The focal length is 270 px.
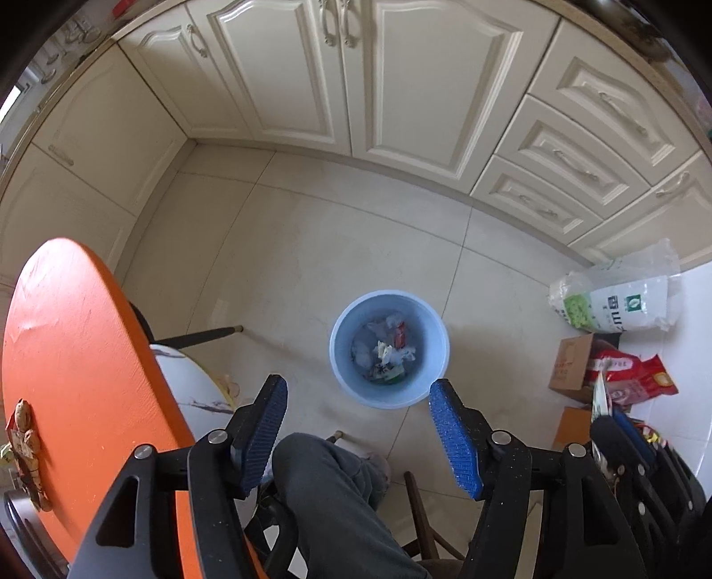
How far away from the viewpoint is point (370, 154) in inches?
30.68

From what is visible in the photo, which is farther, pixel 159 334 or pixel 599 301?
pixel 159 334

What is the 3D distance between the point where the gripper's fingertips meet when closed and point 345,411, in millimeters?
705

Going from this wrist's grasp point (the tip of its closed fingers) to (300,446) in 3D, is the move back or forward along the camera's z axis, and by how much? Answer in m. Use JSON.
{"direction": "forward", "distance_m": 0.267}

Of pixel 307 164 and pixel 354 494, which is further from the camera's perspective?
pixel 307 164

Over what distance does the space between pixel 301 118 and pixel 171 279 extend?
0.705m

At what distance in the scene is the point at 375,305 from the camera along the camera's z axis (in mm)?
642

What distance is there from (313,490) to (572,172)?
2.801ft

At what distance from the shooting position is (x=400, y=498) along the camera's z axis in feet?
2.441

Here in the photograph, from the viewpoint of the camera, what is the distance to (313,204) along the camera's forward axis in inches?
35.02

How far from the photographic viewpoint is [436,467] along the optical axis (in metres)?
0.756

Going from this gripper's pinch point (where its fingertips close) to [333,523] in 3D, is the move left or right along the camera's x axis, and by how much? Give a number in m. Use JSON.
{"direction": "left", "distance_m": 0.039}

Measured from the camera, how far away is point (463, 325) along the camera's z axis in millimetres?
820

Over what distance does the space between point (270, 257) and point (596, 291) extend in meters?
0.995

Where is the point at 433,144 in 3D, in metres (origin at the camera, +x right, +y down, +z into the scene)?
(0.195, -0.455, 0.651)

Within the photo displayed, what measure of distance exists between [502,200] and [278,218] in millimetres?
724

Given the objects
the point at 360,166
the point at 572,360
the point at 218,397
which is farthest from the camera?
the point at 360,166

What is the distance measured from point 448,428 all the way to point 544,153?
705mm

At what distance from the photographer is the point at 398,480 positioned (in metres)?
0.752

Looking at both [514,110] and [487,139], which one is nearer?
[514,110]

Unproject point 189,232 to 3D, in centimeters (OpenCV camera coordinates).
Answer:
(-63.9, -30.0, 88.3)

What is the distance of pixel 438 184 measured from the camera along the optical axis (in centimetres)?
82.9

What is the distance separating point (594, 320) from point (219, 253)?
123.7 cm

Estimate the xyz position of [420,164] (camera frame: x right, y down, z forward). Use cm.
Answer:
(17.8, -44.5, 75.3)

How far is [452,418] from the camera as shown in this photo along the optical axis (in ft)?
0.308

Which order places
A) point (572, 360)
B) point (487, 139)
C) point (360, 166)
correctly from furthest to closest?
point (360, 166), point (572, 360), point (487, 139)

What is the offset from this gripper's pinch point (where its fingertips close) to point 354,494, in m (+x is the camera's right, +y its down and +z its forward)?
(-0.010, 0.237, 0.232)
